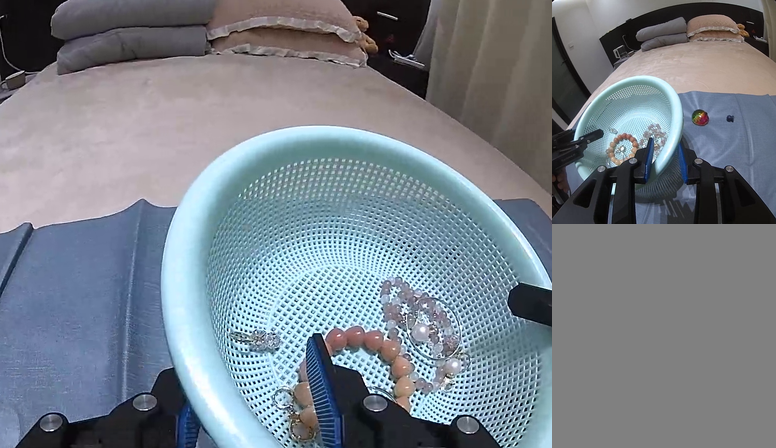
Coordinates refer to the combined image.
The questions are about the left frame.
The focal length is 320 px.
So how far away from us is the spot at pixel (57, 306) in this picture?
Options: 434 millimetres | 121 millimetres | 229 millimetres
229 millimetres
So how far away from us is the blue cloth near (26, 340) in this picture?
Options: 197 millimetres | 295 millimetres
197 millimetres
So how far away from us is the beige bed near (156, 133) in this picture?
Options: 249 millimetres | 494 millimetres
494 millimetres
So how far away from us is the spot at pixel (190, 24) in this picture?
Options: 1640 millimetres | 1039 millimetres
1039 millimetres
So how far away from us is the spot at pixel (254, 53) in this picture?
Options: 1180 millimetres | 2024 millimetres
1180 millimetres
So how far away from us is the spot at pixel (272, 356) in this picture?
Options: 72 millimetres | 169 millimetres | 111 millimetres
169 millimetres
